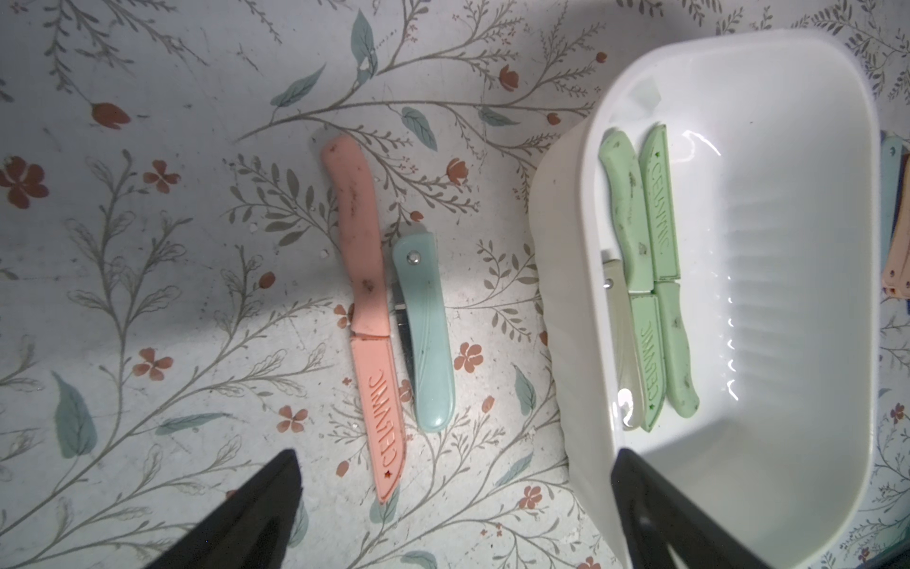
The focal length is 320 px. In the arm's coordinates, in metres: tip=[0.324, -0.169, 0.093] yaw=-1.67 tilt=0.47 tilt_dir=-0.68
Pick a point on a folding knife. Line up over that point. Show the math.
Folding knife: pixel (426, 334)
Going straight down, the gripper lands at: (418, 381)
Offset right in the image ~ 0.004 m
Offset up in the image ~ 0.022 m
Image right, in the arm's axes = (cos(yaw), sin(yaw)) = (cos(-1.67), sin(-1.67)) = (-0.099, -0.995)
Image up, in the arm's axes = (-sin(yaw), cos(yaw)) = (0.995, -0.099)
Move = offset right * image right + offset up * image up = 0.004 * (-0.099, -0.995) + 0.022 * (0.995, -0.099) = (0.021, -0.006) m
Target = tip + move = (0.324, -0.169) + (0.021, -0.006) = (0.345, -0.175) m
Length of the move = sqrt(0.021**2 + (-0.006)**2) = 0.022 m
Lined up already (within 0.02 m)? 0.022 >= 0.02, so no
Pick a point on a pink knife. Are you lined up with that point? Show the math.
Pink knife: pixel (364, 277)
Going straight down, the gripper lands at: (418, 381)
Offset right in the image ~ -0.025 m
Offset up in the image ~ 0.050 m
Image right, in the arm's axes = (cos(yaw), sin(yaw)) = (cos(-1.67), sin(-1.67)) = (-0.099, -0.995)
Image up, in the arm's axes = (-sin(yaw), cos(yaw)) = (0.995, -0.099)
Move = offset right * image right + offset up * image up = -0.025 * (-0.099, -0.995) + 0.050 * (0.995, -0.099) = (0.052, 0.020) m
Target = tip + move = (0.324, -0.169) + (0.052, 0.020) = (0.376, -0.149) m
Length of the move = sqrt(0.052**2 + 0.020**2) = 0.056 m
Lined up (within 0.02 m)? 0.056 >= 0.02, so no
